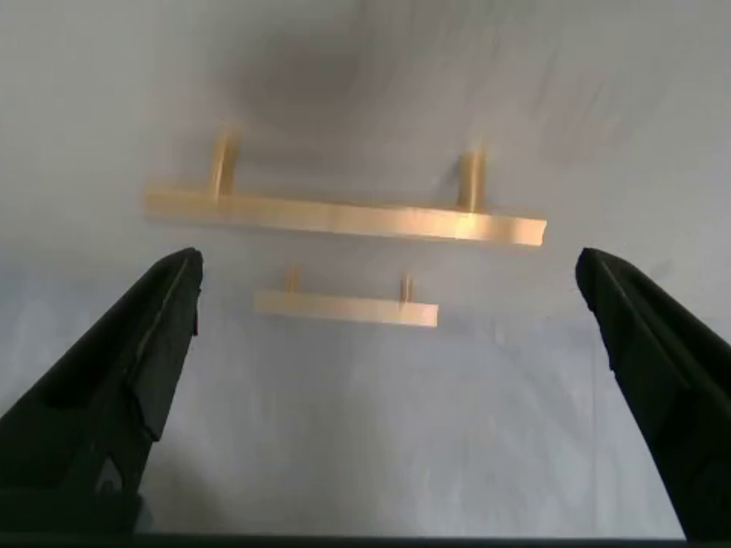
1. Please tell me whether point (619,490) or point (114,107) is farther from the camera.
point (619,490)
2. am i right that point (261,145) is further from camera than point (448,474)
(yes/no)
no
3. camera to point (133,122) distance pls
Roughly is fine.
20 centimetres
4. What is the true 3D distance from point (448,474) to point (619,490)? Roughly is fine.
20 centimetres
5. For this image, is point (51,300) less than 30 centimetres away from the camera? (yes/no)
no
6. please estimate depth for point (451,433)
Roughly is fine.
59 centimetres
7. What's the length of the vector from point (133,122) to point (114,107)? Roughly is fine.
1 centimetre
